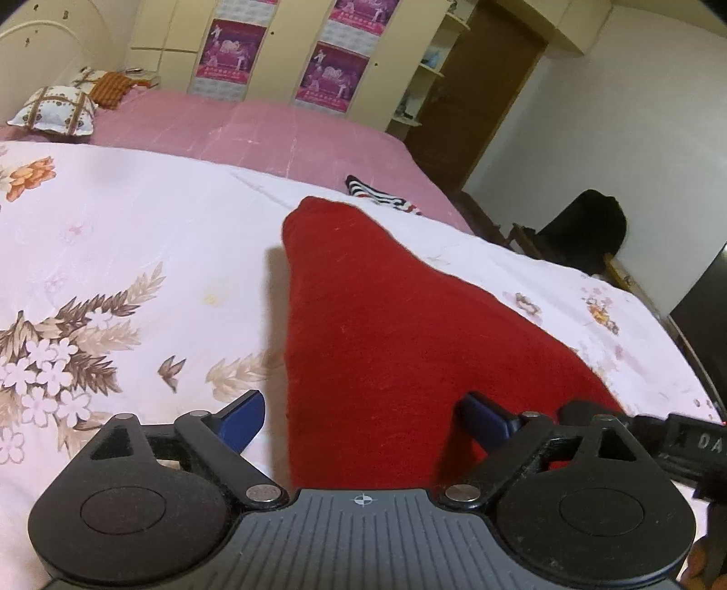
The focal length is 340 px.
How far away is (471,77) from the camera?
2.42 m

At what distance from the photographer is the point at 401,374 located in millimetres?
139

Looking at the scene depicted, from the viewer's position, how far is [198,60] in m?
1.60

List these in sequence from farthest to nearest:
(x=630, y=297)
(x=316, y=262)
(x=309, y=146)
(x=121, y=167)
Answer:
1. (x=309, y=146)
2. (x=630, y=297)
3. (x=121, y=167)
4. (x=316, y=262)

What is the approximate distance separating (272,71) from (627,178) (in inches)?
101.63

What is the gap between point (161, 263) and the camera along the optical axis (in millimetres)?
220

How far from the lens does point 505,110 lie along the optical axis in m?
2.71

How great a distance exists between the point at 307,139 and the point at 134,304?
123.8 cm

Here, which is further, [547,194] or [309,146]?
[547,194]

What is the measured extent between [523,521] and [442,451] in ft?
0.25

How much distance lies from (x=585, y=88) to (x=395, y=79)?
1.68 m

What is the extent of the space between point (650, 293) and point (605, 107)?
1.54 m

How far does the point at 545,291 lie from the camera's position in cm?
46.9

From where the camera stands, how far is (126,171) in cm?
27.4

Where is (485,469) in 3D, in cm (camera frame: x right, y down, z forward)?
(2.9, 3.6, 7.2)

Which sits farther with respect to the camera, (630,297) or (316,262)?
(630,297)

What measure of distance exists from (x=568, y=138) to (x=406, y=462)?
313.1 cm

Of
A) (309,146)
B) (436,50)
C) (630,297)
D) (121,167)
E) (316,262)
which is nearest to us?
(316,262)

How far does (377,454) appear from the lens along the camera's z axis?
119 millimetres

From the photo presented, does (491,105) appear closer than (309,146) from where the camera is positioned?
No

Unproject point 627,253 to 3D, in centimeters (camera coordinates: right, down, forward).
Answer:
(176.5, -42.9, 176.8)

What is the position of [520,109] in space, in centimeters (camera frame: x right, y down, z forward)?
(154.6, -206.9, 268.3)

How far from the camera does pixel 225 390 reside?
180 millimetres
